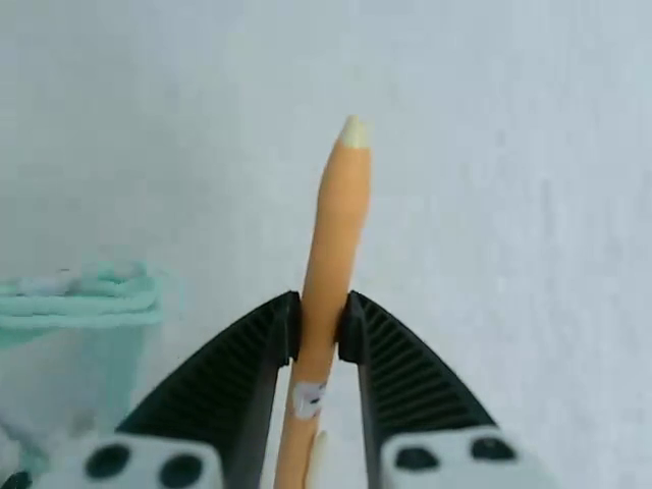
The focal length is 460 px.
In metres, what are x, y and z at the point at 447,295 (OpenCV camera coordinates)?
(0.066, 0.030, 0.241)

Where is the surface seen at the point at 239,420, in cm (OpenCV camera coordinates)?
(-1.5, 3.3, 8.6)

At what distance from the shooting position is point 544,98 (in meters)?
0.22

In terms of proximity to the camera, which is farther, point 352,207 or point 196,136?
point 196,136

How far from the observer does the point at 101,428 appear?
0.938 ft

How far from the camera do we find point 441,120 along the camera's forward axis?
233 mm

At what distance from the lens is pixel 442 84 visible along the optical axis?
229 mm

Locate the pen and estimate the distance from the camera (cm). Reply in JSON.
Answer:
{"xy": [331, 246], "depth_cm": 12.2}

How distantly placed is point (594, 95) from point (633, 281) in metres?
0.09

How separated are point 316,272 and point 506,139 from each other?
0.15m

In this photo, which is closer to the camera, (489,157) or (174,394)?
(174,394)

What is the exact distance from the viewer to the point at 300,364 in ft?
0.45

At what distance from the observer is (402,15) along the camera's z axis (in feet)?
0.73

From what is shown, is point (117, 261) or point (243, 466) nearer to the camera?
point (243, 466)

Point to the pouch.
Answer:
(83, 295)

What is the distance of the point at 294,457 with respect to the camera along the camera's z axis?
6.09 inches

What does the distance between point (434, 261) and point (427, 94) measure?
85mm

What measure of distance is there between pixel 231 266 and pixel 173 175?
0.194 feet

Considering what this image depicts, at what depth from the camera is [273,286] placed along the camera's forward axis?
258 mm
